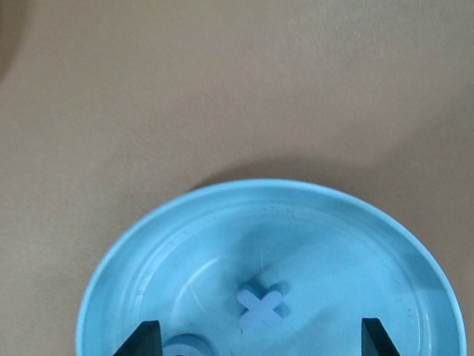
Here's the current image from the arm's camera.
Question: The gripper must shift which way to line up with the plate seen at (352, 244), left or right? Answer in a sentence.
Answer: I'm going with right.

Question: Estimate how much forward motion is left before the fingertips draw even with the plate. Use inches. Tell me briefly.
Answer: Approximately 0.6 inches.

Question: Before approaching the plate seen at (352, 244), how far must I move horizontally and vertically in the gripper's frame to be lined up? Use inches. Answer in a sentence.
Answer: Shift 1.8 inches to the right and 1.4 inches up.

